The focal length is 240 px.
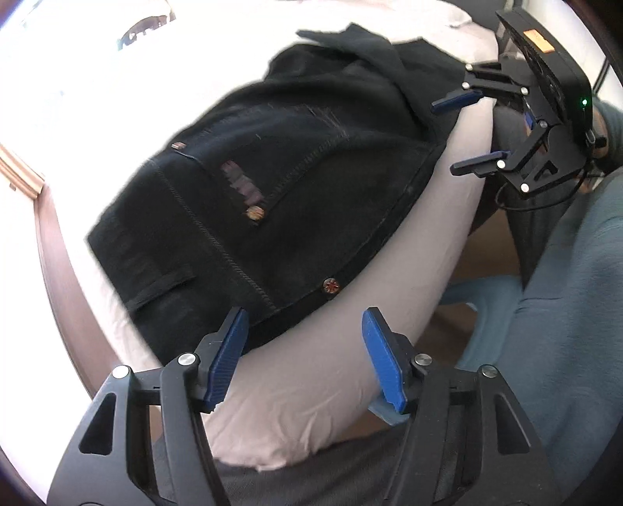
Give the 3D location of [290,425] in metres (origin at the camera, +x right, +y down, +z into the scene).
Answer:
(-0.014, 0.156, 0.178)

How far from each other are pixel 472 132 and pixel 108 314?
1.923ft

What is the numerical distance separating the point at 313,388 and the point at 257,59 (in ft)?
2.113

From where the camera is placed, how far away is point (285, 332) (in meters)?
0.209

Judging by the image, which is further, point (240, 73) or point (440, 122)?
point (240, 73)

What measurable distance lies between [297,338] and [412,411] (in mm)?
154

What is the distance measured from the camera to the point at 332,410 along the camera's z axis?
185 millimetres

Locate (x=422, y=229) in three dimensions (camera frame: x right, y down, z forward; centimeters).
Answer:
(12.6, -2.6, 23.6)

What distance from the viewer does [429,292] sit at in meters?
0.223

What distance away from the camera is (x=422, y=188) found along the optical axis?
243 mm

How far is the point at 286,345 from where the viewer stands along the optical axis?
0.205 metres

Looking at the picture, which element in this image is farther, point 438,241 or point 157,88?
point 157,88

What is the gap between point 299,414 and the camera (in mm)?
183

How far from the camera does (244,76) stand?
15.39 inches

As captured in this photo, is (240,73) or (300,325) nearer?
(300,325)

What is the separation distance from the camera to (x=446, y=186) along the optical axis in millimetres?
247

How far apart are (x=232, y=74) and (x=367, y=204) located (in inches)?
17.63
